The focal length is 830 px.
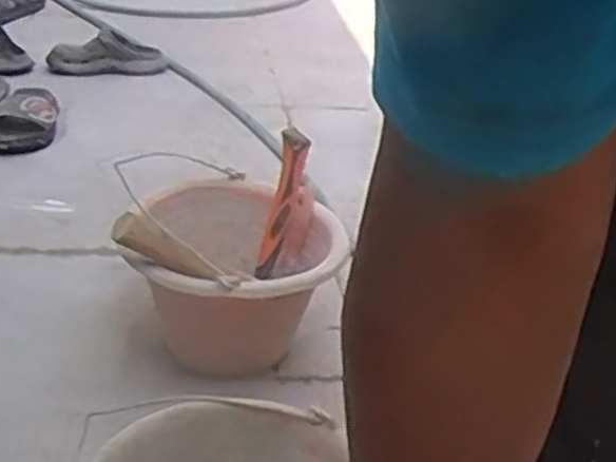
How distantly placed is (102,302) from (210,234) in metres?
0.172

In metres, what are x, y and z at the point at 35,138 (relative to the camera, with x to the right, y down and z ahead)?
(-0.475, -0.161, 1.424)

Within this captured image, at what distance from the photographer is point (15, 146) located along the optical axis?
139.3 cm

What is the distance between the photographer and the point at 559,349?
0.331 meters

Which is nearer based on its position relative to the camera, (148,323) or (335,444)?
(335,444)

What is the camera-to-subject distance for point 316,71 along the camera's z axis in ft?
6.020

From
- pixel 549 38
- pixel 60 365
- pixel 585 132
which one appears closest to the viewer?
pixel 549 38

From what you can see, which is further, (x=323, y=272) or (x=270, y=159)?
(x=270, y=159)

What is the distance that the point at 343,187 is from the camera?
1592 millimetres

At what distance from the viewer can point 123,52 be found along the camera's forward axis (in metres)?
1.780

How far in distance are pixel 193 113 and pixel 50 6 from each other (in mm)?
773

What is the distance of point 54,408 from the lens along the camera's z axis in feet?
2.919

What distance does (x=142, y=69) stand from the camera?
1.749 m

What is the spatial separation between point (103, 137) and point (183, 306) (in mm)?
539

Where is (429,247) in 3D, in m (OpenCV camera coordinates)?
(0.046, 0.006, 0.317)

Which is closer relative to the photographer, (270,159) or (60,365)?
(60,365)

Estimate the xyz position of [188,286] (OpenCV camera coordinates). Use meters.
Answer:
(-0.122, 0.057, 0.842)

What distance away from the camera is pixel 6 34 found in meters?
1.807

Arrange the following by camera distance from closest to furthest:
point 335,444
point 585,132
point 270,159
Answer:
1. point 585,132
2. point 335,444
3. point 270,159

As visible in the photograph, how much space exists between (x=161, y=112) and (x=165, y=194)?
2.012 feet

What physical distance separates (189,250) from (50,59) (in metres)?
1.060

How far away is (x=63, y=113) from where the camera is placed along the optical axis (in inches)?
59.74

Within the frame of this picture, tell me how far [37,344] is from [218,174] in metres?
0.302
